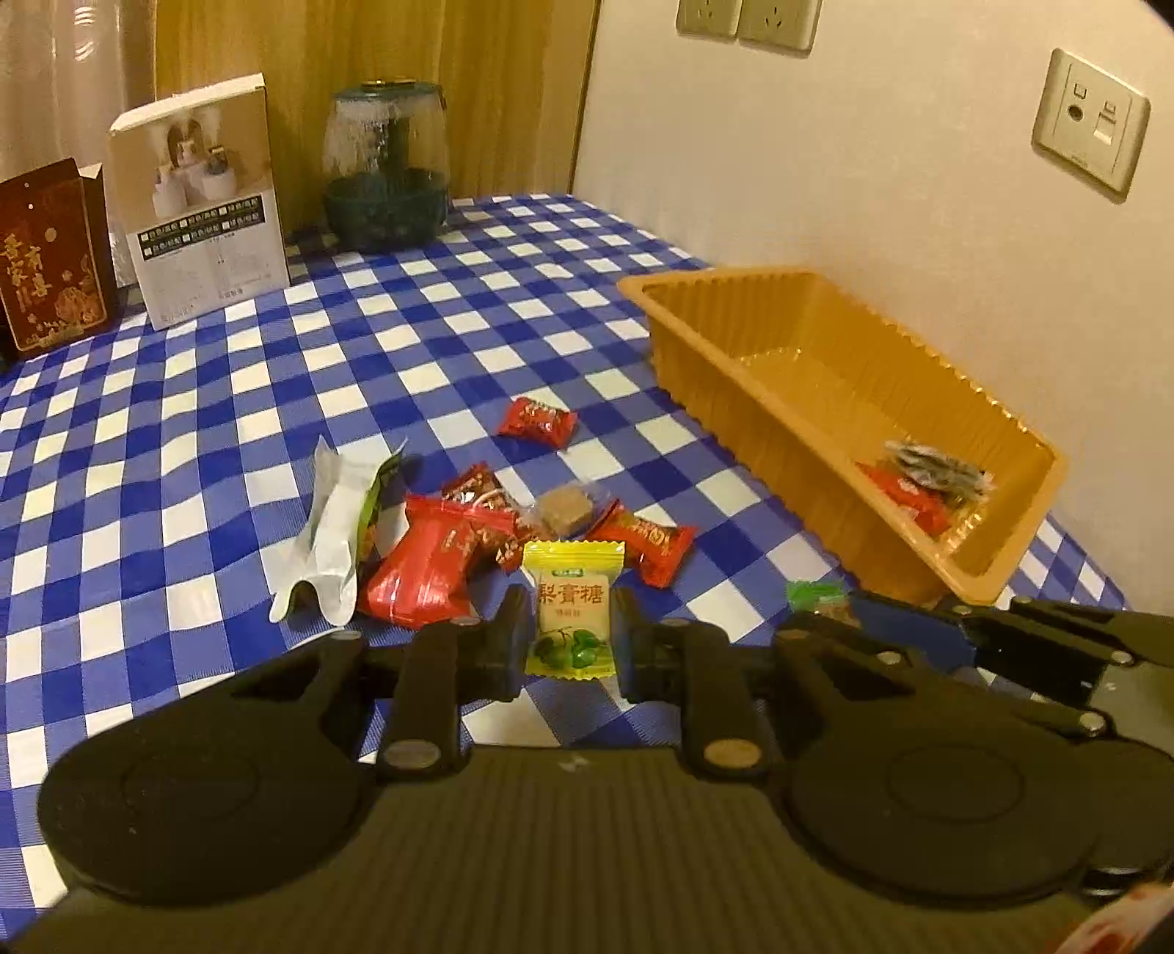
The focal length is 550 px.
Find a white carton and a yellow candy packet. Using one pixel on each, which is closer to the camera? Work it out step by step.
White carton: pixel (202, 199), depth ≈ 31.5 cm
Yellow candy packet: pixel (571, 595), depth ≈ 15.0 cm
Compare the depths: 15.0 < 31.5
Closer to the camera: yellow candy packet
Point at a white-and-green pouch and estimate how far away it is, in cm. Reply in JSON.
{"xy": [334, 540], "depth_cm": 21.0}
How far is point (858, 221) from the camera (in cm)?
38.9
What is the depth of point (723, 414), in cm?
29.9
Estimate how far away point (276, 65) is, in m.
0.366
